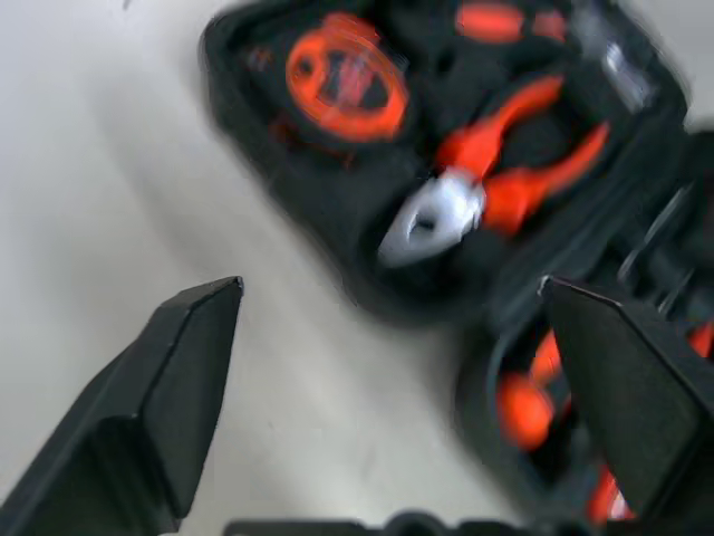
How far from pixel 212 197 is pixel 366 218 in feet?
0.177

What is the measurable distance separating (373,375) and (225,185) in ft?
0.273

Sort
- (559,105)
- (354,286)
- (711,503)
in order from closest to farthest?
(711,503)
(354,286)
(559,105)

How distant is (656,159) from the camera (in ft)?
0.731

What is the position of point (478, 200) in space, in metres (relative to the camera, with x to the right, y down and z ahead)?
(0.046, -0.027, 0.168)

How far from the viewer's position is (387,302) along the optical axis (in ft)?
0.462

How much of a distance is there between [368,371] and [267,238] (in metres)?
0.057

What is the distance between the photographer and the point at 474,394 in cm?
14.6

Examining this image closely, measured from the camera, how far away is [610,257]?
0.189 m

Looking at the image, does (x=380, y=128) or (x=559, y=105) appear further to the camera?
(x=559, y=105)

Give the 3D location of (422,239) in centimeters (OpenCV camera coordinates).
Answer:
(2.3, -1.1, 15.5)

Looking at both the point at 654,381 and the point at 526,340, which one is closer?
the point at 654,381

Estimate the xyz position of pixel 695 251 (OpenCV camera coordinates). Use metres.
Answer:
(0.164, -0.009, 0.209)

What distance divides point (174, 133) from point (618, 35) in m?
0.245

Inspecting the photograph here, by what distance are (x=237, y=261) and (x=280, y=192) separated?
0.027m

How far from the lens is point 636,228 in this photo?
0.201m

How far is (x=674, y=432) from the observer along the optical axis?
62 mm

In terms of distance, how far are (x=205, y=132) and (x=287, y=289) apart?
0.067m

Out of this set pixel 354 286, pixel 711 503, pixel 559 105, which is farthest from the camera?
pixel 559 105

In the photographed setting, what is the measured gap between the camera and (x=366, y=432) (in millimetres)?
138

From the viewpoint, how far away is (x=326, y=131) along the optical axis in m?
0.155

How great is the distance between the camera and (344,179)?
153 millimetres

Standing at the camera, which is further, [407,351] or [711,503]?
[407,351]
